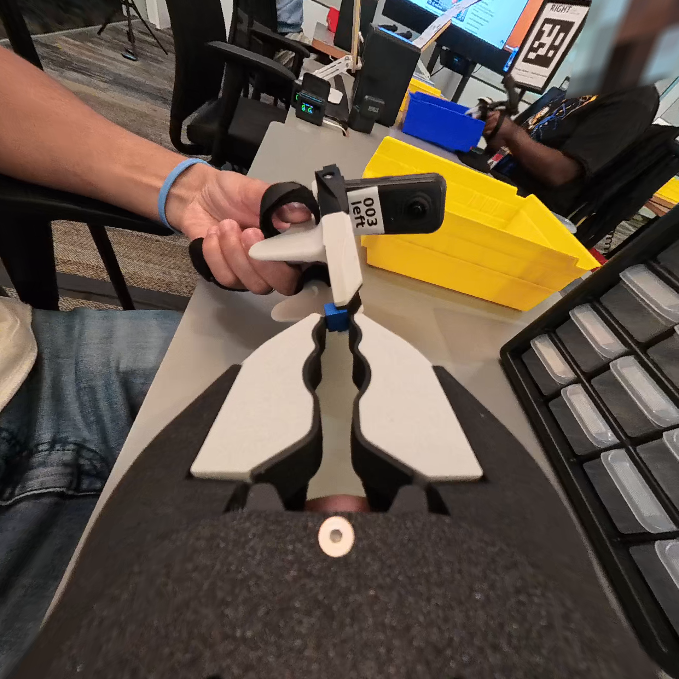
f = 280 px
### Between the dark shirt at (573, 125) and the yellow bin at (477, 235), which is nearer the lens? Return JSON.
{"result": "yellow bin"}

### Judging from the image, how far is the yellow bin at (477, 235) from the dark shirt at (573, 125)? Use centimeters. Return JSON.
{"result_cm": 106.8}

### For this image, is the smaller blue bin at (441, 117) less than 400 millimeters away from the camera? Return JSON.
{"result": false}

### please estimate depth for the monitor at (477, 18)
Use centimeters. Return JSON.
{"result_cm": 268.7}

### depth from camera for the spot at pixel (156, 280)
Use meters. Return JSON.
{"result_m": 1.109}

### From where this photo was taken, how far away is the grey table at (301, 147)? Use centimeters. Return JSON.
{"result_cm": 58.5}

